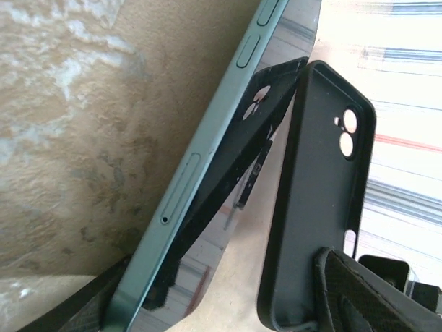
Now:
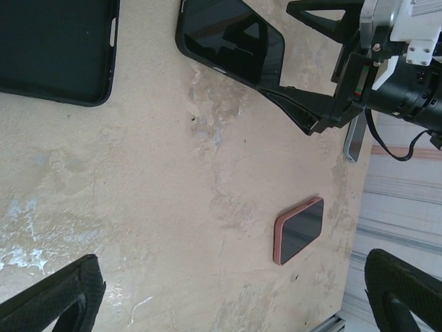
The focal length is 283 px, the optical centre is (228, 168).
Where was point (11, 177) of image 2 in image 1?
out of view
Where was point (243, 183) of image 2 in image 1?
hidden
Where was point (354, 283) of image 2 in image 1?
out of view
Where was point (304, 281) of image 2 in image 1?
out of view
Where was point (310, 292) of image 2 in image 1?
out of view
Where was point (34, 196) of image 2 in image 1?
out of view
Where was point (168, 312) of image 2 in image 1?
out of view
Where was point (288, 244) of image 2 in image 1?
out of view
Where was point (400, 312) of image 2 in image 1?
on the gripper
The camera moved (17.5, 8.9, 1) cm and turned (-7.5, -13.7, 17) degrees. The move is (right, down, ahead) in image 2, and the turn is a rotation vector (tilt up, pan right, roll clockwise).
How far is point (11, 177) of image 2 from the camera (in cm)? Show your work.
Same point in image 1: out of view, so can't triangulate
Depth by eye ≈ 16.3 cm
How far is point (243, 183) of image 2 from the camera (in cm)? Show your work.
Same point in image 1: hidden, so can't triangulate
Depth by eye ≈ 33.2 cm
